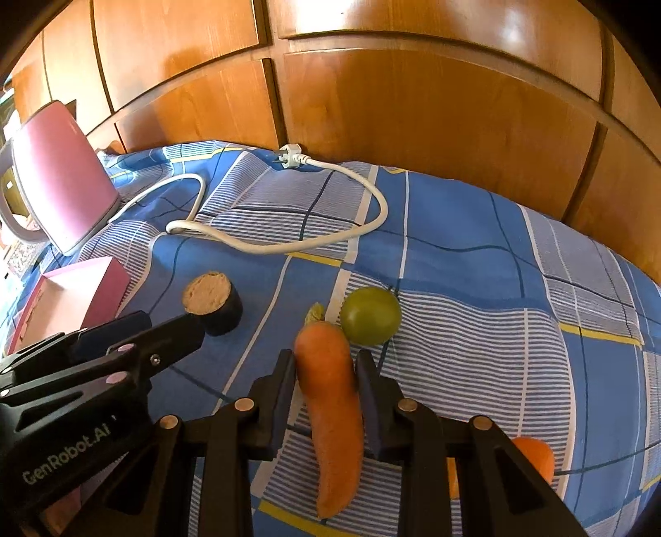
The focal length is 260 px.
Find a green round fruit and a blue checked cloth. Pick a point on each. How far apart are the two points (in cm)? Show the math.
Green round fruit: pixel (371, 316), depth ≈ 12.1 cm
Blue checked cloth: pixel (475, 264), depth ≈ 16.2 cm
Offset in the image plane ≈ 9.3 cm
Depth offset = 16.2 − 12.1 = 4.1 cm
Straight-line distance = √(offset in the image plane² + depth offset²) = √(9.3² + 4.1²) = 10.2 cm
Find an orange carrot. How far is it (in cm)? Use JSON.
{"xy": [333, 397], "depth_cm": 10.1}
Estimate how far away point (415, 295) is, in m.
0.154
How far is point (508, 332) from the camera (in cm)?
12.9
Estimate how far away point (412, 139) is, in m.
0.233
